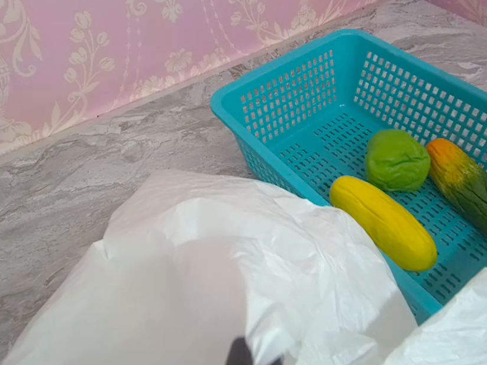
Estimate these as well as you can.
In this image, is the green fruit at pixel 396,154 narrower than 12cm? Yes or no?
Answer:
yes
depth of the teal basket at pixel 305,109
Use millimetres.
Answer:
581mm
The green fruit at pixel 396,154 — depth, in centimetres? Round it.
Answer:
46cm
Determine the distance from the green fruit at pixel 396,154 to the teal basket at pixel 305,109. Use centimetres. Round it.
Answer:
16cm
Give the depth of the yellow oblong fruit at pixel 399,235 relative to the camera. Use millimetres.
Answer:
396mm
